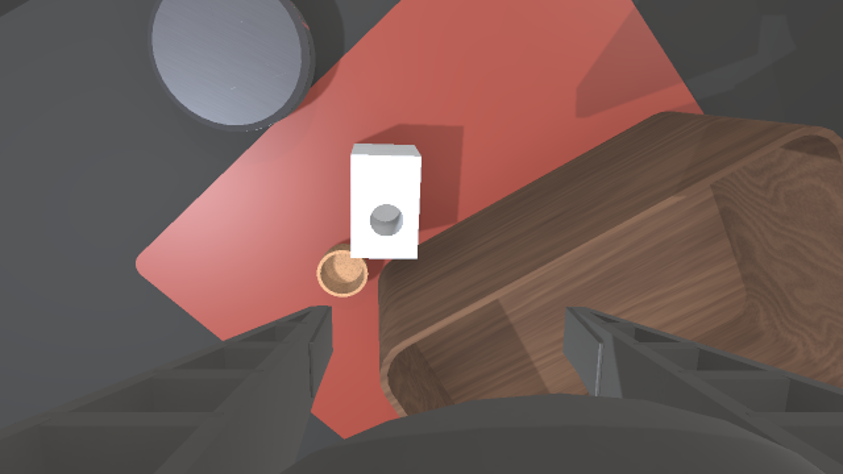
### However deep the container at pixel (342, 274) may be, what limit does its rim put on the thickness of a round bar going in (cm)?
2.9

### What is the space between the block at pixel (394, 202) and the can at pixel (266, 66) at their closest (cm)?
4.0

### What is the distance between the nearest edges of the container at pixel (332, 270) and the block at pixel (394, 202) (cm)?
0.7

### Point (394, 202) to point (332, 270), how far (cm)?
8.6

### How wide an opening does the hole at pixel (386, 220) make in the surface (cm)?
2.0

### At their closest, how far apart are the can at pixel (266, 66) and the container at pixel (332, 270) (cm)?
8.7

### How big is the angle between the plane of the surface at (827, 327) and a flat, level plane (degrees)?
90

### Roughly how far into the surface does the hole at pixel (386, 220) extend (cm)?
3.1

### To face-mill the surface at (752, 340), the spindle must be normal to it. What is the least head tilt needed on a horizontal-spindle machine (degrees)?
0

